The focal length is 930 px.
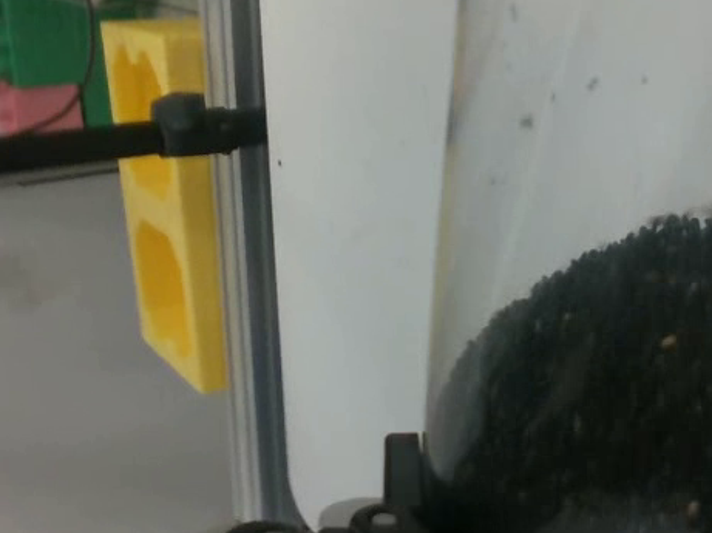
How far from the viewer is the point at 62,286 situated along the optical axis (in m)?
1.619

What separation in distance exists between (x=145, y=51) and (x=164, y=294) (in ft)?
0.766

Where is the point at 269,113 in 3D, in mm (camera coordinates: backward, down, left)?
(-554, -89, 50)

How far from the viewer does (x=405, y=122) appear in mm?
439

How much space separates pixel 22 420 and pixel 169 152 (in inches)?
29.70

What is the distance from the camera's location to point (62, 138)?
55.8 centimetres

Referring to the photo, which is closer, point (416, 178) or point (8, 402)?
point (416, 178)

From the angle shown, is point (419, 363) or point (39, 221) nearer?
point (419, 363)

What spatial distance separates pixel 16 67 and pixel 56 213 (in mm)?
417

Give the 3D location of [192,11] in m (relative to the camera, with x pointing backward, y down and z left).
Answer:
(-2.053, -0.543, 0.347)

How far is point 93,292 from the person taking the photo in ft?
5.217

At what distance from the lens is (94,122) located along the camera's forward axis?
233.1cm

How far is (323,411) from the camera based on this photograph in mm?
584

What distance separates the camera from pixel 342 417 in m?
0.563

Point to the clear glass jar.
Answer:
[635,277]

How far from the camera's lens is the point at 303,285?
568 millimetres

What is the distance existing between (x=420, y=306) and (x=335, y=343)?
10.3cm

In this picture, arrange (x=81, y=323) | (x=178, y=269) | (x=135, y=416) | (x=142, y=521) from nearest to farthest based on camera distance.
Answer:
(x=178, y=269), (x=142, y=521), (x=135, y=416), (x=81, y=323)
